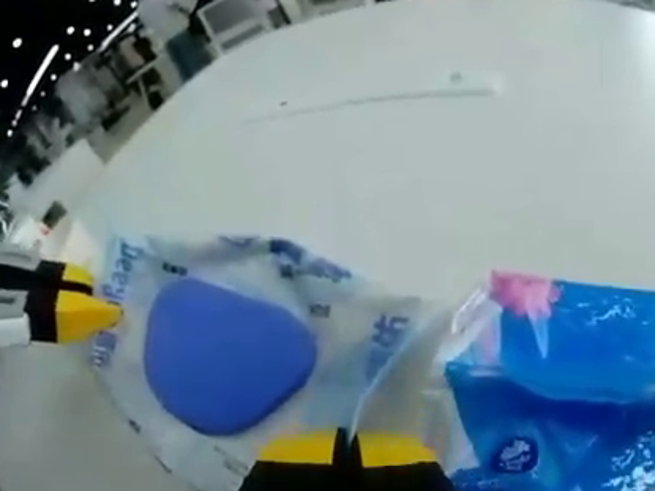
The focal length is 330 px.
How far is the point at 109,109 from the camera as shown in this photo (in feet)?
13.560

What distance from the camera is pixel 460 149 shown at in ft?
0.707

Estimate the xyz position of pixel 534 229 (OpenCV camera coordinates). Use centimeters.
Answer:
(11.0, -1.1, 15.5)

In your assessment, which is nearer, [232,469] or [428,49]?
[232,469]

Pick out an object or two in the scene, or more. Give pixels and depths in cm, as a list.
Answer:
- blue tissue pack (595, 392): 7.1 cm

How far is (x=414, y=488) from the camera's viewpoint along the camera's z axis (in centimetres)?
6.4

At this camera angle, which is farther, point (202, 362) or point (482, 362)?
point (202, 362)

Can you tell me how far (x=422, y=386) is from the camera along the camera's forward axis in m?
0.104

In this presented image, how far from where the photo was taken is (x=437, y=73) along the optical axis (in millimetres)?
305

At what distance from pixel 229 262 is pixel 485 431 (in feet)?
0.502

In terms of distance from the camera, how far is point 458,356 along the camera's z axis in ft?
0.319

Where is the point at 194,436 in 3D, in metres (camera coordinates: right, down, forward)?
(-0.068, 0.094, 0.139)

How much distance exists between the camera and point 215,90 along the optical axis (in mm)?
582

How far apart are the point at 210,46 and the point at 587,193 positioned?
2.917 metres

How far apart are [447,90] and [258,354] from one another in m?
0.274

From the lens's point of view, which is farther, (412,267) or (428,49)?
(428,49)

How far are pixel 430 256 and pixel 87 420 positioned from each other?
0.276 m

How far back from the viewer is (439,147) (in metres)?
0.224
